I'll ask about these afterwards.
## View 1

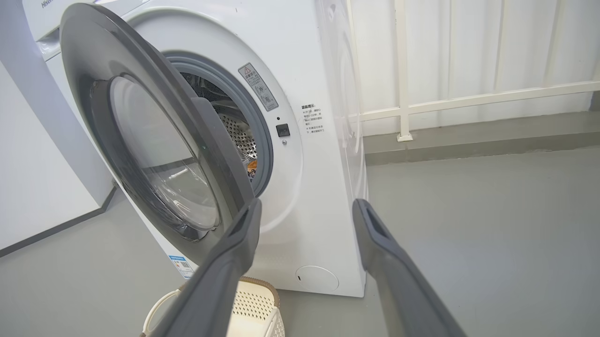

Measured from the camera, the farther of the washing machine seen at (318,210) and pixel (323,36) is the washing machine seen at (318,210).
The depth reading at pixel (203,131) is 21.9cm.
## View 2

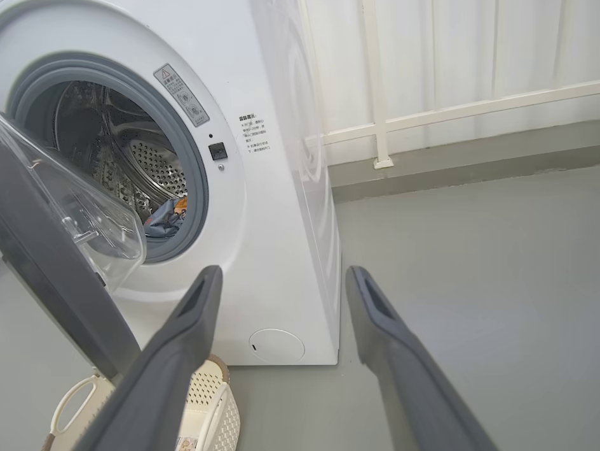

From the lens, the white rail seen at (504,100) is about 108.1cm away.
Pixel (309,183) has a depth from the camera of 50.9cm.
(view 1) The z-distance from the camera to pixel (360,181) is 58.4cm.
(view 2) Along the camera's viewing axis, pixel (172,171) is 76.6cm out.
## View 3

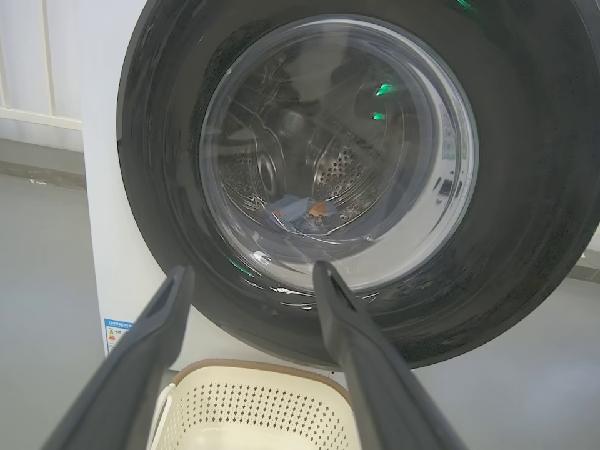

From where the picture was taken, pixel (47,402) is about 45.0cm away.
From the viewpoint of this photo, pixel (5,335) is 52.2cm away.
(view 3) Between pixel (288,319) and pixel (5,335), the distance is 58.2cm.
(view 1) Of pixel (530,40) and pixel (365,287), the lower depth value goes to pixel (365,287).
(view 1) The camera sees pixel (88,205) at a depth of 133.6cm.
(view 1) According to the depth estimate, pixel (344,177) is 39.3cm from the camera.
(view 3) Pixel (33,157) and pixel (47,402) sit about 90.3cm from each other.
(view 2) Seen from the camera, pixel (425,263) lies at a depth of 81.7cm.
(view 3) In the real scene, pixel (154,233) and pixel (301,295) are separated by 21.1cm, point to point.
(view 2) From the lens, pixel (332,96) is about 111.0cm away.
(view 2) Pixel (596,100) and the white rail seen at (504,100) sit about 35.0cm from each other.
